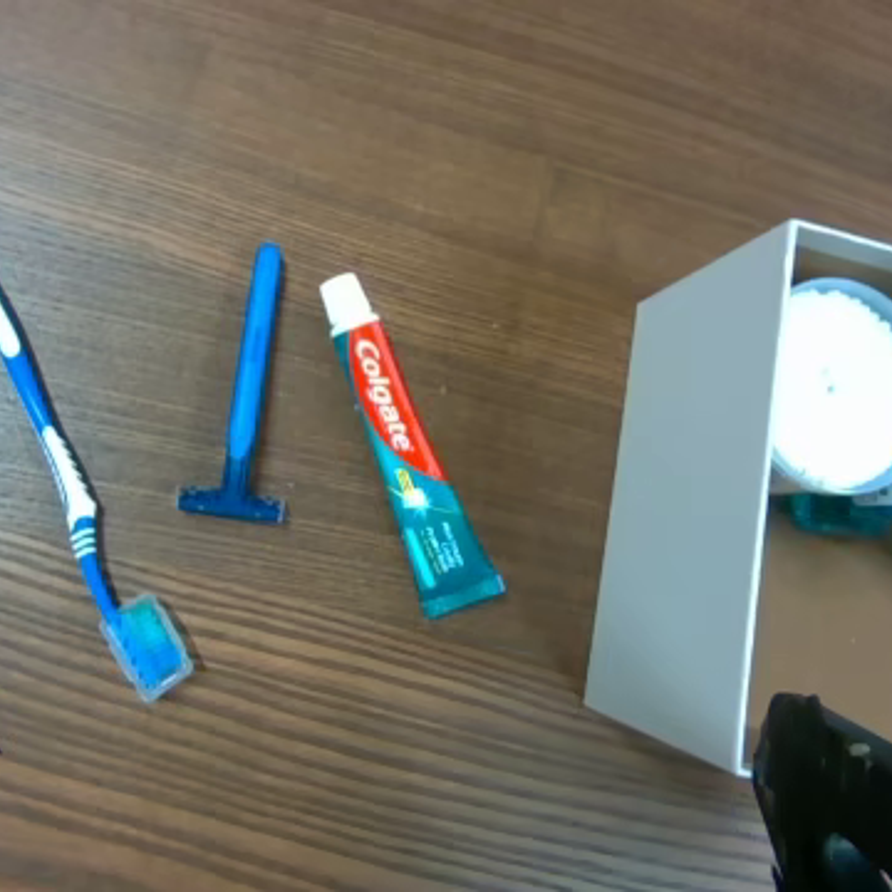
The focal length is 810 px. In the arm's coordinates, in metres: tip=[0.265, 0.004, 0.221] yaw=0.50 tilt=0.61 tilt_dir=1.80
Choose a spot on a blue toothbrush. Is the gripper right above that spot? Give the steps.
Blue toothbrush: at (65, 496)
Where the gripper would land: (263, 603)
Error right in the picture ≈ -0.076 m
Error up in the picture ≈ 0.040 m
Picture right, in the arm's axes = (cos(yaw), sin(yaw)) = (cos(0.50), sin(0.50)) = (0.878, 0.479)
Picture up, in the arm's axes = (-sin(yaw), cos(yaw)) = (-0.479, 0.878)
Move = error right × picture right + error up × picture up = -0.076 × (0.878, 0.479) + 0.040 × (-0.479, 0.878) = (-0.086, -0.001) m
Goal = tip + move = (0.265, 0.004) + (-0.086, -0.001) = (0.179, 0.003) m
Distance to move = √((-0.086)² + (-0.001)²) = 0.086 m
Lined up (within 0.02 m)? 0.086 ≥ 0.02, so no
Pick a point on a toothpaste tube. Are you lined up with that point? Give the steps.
Toothpaste tube: at (407, 447)
Where the gripper would land: (263, 603)
Error right in the picture ≈ 0.055 m
Error up in the picture ≈ 0.063 m
Picture right, in the arm's axes = (cos(yaw), sin(yaw)) = (cos(0.50), sin(0.50)) = (0.878, 0.479)
Picture up, in the arm's axes = (-sin(yaw), cos(yaw)) = (-0.479, 0.878)
Move = error right × picture right + error up × picture up = 0.055 × (0.878, 0.479) + 0.063 × (-0.479, 0.878) = (0.018, 0.082) m
Goal = tip + move = (0.265, 0.004) + (0.018, 0.082) = (0.283, 0.086) m
Distance to move = √(0.018² + 0.082²) = 0.084 m
Lined up (within 0.02 m)? 0.084 ≥ 0.02, so no
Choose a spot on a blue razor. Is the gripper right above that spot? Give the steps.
Blue razor: at (251, 385)
Where the gripper would land: (263, 603)
Error right in the picture ≈ -0.008 m
Error up in the picture ≈ 0.088 m
Picture right, in the arm's axes = (cos(yaw), sin(yaw)) = (cos(0.50), sin(0.50)) = (0.878, 0.479)
Picture up, in the arm's axes = (-sin(yaw), cos(yaw)) = (-0.479, 0.878)
Move = error right × picture right + error up × picture up = -0.008 × (0.878, 0.479) + 0.088 × (-0.479, 0.878) = (-0.049, 0.073) m
Goal = tip + move = (0.265, 0.004) + (-0.049, 0.073) = (0.216, 0.077) m
Distance to move = √((-0.049)² + 0.073²) = 0.088 m
Lined up (within 0.02 m)? 0.088 ≥ 0.02, so no
